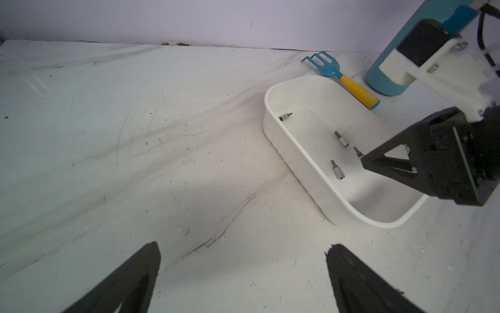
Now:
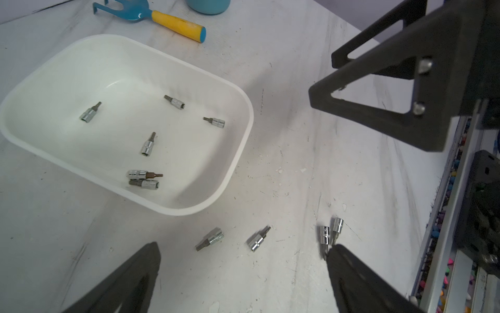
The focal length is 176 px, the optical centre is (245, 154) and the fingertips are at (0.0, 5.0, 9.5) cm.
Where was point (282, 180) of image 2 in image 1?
[423, 260]
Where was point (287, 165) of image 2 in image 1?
[432, 251]
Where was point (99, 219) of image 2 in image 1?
[268, 183]
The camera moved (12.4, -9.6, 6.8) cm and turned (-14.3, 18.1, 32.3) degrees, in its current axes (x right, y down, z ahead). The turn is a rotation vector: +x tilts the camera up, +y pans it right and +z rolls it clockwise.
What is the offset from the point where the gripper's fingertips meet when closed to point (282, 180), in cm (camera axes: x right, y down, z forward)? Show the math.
Match in image 1: (423, 260)
Lens distortion: small
With the camera's turn undone = (423, 260) rotated by (14.3, -18.1, -32.3) degrees = (342, 126)
Disparity in x = 342 - 282 = 60 px
Pixels from centre = 342 - 245 = 97 px
Depth = (focal length * move right - pixels from centre * move ahead) / disparity = (176 * 12.4 - 97 * 6.8) / 60 = (2182.4 - 659.6) / 60 = 1522.8 / 60 = 25.4 cm
Right of the camera: about 5.3 cm
Down from the camera: about 3.5 cm
Offset = (right, down, depth) - fingertips = (5.3, 3.5, 25.4) - (0.0, 5.0, 9.5) = (5.3, -1.5, 15.9) cm
If I closed now, would that point be between the fingertips? no
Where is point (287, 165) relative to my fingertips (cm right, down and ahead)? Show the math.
Match in image 1: (432, 251)
Lens distortion: small
With the camera's turn undone = (432, 251) rotated by (14.3, -18.1, -32.3) degrees = (345, 116)
Disparity in x = 345 - 287 = 58 px
Pixels from centre = 345 - 245 = 100 px
Depth = (focal length * move right - pixels from centre * move ahead) / disparity = (176 * 12.4 - 100 * 6.8) / 58 = (2182.4 - 680) / 58 = 1502.4 / 58 = 25.9 cm
Right of the camera = (x - centre x) * depth / focal length = (287 - 245) * 25.9 / 176 = 6.2 cm
Down from the camera = (y - centre y) * depth / focal length = (165 - 154) * 25.9 / 176 = 1.6 cm
Offset = (right, down, depth) - fingertips = (6.2, 1.6, 25.9) - (0.0, 5.0, 9.5) = (6.2, -3.4, 16.4) cm
If I closed now, would that point be between the fingertips? no
